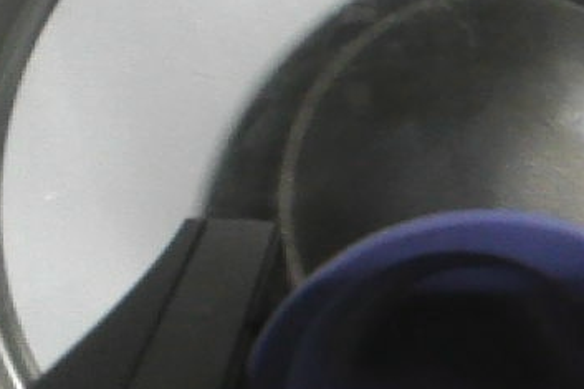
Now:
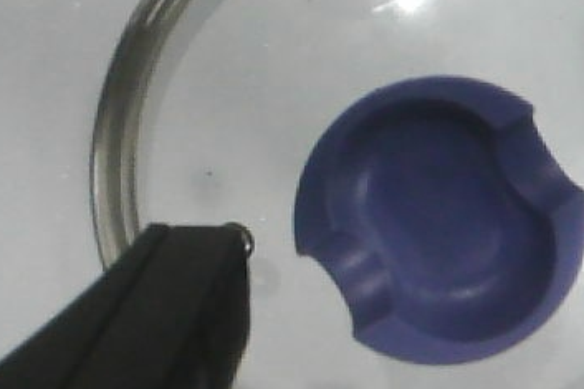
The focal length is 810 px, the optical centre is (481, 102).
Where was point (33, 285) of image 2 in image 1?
out of view
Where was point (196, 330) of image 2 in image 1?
on the gripper
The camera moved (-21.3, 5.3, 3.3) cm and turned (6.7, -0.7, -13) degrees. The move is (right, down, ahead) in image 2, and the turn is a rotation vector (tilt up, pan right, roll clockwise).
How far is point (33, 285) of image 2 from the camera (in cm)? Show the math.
Same point in image 1: out of view, so can't triangulate
Depth ≈ 21.3 cm
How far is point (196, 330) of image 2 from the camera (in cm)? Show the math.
Same point in image 1: it moves with the camera, so can't triangulate
Depth ≈ 8.7 cm
